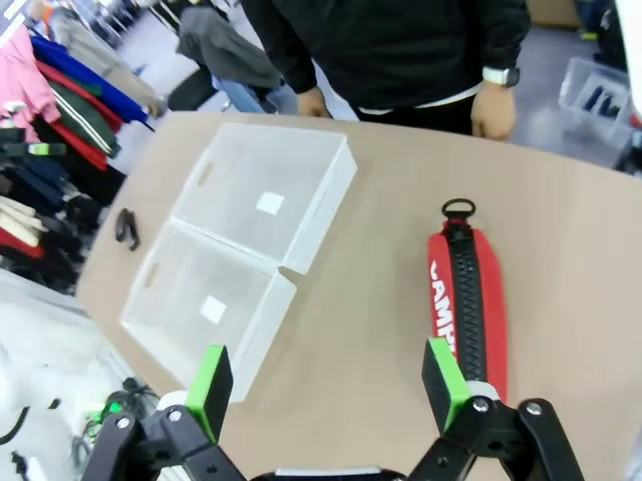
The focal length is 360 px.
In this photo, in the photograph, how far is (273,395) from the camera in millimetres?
485

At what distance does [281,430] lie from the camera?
0.460 m

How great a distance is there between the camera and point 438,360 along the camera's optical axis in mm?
117

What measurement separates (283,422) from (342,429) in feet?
0.292

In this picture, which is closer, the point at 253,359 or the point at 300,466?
the point at 300,466

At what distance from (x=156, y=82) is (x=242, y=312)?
3.564 meters

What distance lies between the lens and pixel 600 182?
1.251 ft

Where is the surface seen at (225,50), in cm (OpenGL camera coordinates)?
(-53.8, 111.0, -178.9)

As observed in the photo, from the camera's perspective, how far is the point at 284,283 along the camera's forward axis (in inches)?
19.64

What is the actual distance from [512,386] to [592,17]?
2003 millimetres

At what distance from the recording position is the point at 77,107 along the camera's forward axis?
1.401m

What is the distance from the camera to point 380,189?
0.534 metres

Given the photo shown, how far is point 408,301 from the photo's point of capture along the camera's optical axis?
452mm

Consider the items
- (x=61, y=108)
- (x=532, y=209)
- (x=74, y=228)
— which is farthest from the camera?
(x=74, y=228)

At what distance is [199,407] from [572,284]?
16.85 inches

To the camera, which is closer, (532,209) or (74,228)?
(532,209)

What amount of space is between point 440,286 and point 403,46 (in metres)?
0.394

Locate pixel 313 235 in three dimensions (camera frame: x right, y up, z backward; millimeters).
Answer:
(-11, 18, -521)

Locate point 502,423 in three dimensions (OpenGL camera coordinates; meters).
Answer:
(0.052, -0.050, -0.087)

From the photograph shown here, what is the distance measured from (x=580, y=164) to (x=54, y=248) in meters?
3.012

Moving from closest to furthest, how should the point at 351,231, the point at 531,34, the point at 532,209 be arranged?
1. the point at 532,209
2. the point at 351,231
3. the point at 531,34

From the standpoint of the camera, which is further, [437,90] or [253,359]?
[437,90]

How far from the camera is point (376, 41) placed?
0.519 m
